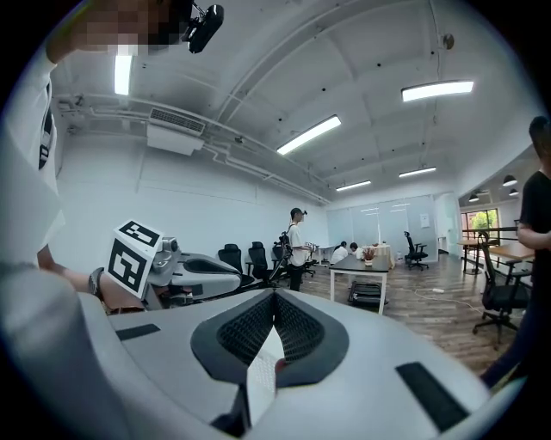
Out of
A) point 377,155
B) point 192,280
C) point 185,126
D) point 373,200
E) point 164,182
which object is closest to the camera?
point 192,280

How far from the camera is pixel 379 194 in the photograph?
13.126ft

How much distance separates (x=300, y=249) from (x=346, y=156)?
11.183ft

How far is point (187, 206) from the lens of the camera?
2.149 metres

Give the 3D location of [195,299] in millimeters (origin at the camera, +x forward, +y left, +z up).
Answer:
(163, 125, -120)

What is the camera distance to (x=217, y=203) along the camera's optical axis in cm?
257.1

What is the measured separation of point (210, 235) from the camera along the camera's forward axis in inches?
94.22

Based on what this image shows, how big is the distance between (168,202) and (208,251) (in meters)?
1.182

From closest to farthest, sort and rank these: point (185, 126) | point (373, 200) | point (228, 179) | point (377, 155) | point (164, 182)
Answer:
1. point (185, 126)
2. point (164, 182)
3. point (228, 179)
4. point (377, 155)
5. point (373, 200)

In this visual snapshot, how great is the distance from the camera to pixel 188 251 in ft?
6.783

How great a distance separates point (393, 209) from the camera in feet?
11.939

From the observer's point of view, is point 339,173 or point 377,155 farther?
point 339,173

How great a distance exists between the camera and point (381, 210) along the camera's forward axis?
3.948 meters

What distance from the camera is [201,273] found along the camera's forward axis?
0.175 meters

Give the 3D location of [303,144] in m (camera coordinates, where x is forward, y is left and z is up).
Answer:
(3.066, -0.715, 2.008)

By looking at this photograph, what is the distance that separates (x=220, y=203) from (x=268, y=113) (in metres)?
2.062

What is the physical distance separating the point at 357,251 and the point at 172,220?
11.163ft

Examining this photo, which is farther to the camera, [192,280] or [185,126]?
[185,126]

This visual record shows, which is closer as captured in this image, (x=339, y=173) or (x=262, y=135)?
(x=262, y=135)

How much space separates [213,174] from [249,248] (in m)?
1.824

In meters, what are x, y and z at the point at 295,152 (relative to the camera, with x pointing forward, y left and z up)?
(3.379, -0.552, 1.944)

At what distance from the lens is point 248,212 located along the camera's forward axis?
307.1cm

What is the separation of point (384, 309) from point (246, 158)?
13.264 ft
